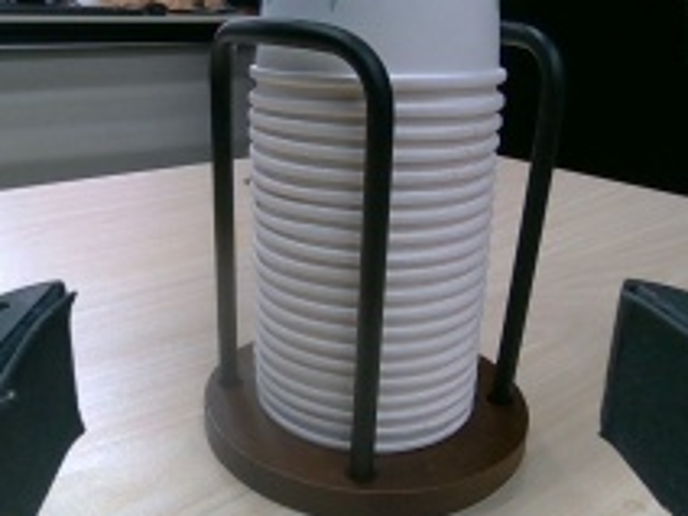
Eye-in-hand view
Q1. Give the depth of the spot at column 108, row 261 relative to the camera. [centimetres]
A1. The depth is 36.8 centimetres.

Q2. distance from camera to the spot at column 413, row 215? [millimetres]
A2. The camera is 185 millimetres from the spot at column 413, row 215.

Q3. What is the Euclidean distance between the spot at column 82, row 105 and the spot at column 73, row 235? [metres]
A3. Just about 1.335 metres.

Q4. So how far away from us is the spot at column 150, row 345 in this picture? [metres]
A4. Somewhere near 0.282 metres.

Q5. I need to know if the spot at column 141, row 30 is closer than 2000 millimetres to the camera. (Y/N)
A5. Y.

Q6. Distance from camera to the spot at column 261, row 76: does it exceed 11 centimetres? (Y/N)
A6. Y.

